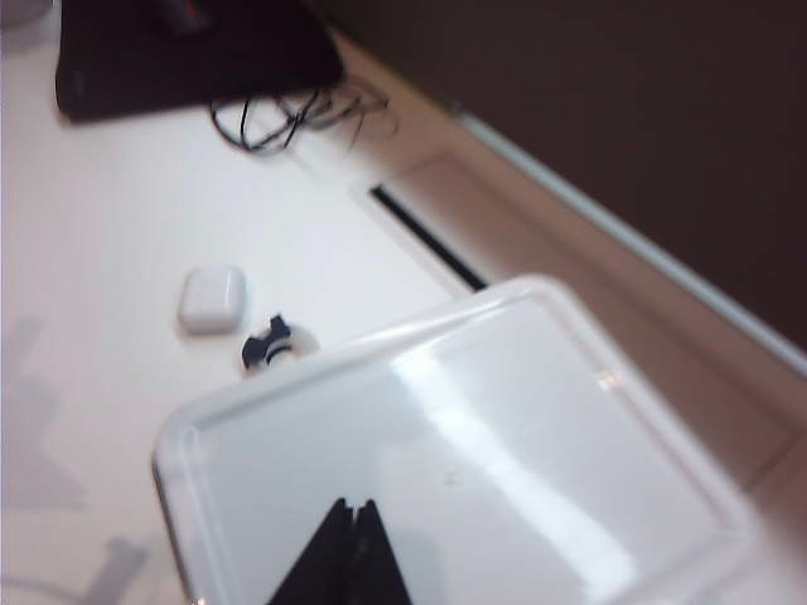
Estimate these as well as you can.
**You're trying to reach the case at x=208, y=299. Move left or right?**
My answer: left.

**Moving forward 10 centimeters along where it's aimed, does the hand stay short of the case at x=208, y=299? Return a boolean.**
true

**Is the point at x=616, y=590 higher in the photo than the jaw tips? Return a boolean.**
False.

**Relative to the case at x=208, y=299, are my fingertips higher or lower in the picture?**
In the picture, the fingertips appear lower than the case at x=208, y=299.

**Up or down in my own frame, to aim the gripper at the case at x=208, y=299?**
To aim directly at the case at x=208, y=299, the end effector must shift, in its own frame, down.

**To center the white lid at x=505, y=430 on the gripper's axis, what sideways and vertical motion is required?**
The alignment correction needed for the white lid at x=505, y=430 in the tool frame is 1.6 inches to the right and 2.4 inches down.

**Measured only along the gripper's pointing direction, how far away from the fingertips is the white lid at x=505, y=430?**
About 3.4 inches, forward only.

